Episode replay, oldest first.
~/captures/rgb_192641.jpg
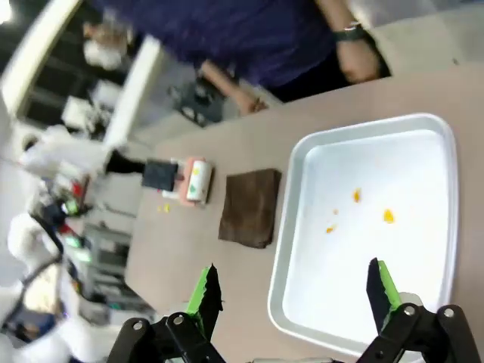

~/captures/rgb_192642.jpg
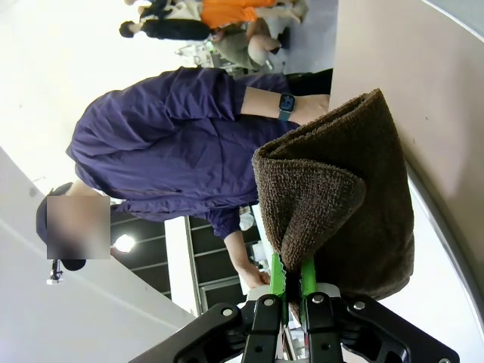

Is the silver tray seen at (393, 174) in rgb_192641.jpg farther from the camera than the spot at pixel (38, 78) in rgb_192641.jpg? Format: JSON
{"answer": false}
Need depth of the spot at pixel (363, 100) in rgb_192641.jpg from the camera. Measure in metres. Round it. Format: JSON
{"answer_m": 0.44}
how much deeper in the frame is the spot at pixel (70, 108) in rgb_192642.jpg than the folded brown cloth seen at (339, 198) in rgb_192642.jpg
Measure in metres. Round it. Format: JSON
{"answer_m": 2.99}
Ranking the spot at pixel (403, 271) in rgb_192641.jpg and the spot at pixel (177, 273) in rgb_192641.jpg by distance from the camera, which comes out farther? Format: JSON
{"answer": "spot at pixel (177, 273) in rgb_192641.jpg"}
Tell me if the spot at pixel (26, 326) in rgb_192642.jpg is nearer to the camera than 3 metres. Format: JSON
{"answer": true}
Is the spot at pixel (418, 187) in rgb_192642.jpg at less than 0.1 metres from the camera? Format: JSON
{"answer": false}
